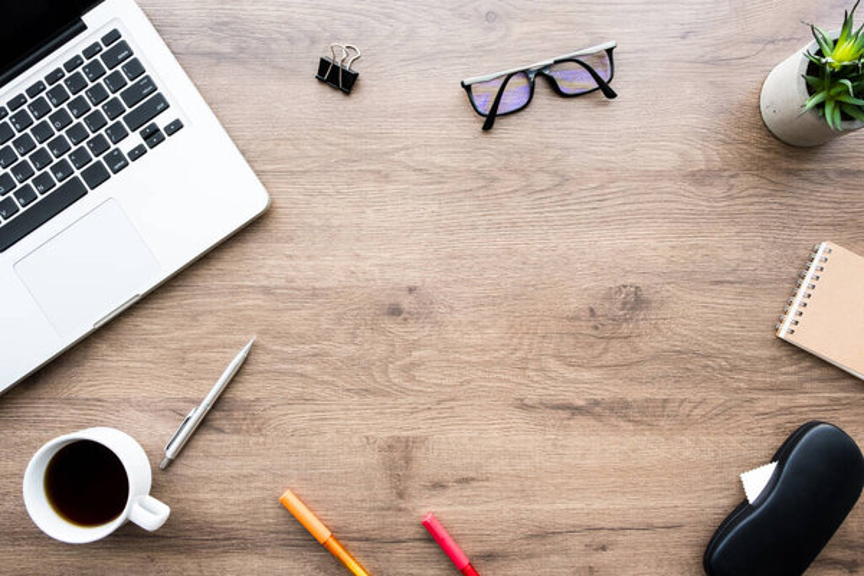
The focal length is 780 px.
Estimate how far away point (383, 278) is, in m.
0.680
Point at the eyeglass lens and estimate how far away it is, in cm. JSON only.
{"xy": [507, 98], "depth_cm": 68.3}
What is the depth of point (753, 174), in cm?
68.6
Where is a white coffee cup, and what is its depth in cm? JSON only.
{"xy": [134, 500], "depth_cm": 62.8}
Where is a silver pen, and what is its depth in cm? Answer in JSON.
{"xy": [202, 409], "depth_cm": 66.9}
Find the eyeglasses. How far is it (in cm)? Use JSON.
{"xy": [553, 71], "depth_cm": 68.7}
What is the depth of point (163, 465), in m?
0.671
